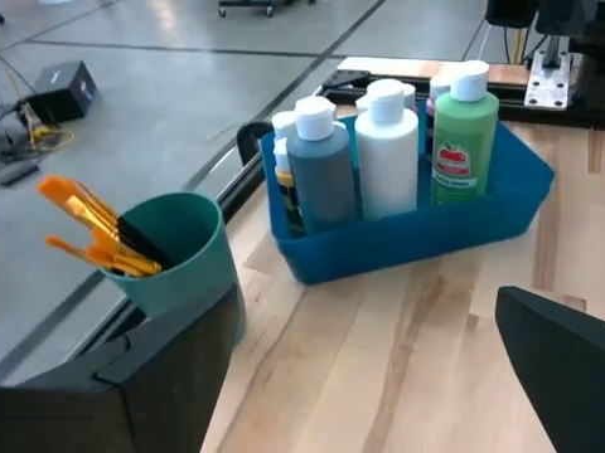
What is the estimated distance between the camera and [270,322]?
0.359m

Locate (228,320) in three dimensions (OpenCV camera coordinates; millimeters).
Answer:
(-18, 23, 99)

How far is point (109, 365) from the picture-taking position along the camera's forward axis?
6.5 cm

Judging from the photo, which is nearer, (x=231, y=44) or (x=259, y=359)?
(x=259, y=359)

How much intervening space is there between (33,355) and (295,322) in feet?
4.849

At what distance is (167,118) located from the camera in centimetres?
260.9

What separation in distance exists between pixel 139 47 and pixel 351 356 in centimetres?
408.3

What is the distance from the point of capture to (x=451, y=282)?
0.356 meters

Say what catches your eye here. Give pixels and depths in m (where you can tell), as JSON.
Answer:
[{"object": "blue tray", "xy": [429, 233], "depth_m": 0.355}, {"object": "teal cup", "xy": [187, 253]}]

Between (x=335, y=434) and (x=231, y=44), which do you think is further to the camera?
(x=231, y=44)

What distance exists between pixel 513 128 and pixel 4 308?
187.2 centimetres

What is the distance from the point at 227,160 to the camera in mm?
2147

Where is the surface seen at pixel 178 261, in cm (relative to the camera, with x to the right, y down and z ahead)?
(-10.0, 2.8, 34.0)

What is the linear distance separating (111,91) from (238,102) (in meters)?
1.092

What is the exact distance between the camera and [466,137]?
1.026ft

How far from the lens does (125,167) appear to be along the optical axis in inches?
88.79

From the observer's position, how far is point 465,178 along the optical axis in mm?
338

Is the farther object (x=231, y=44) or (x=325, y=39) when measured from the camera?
(x=231, y=44)
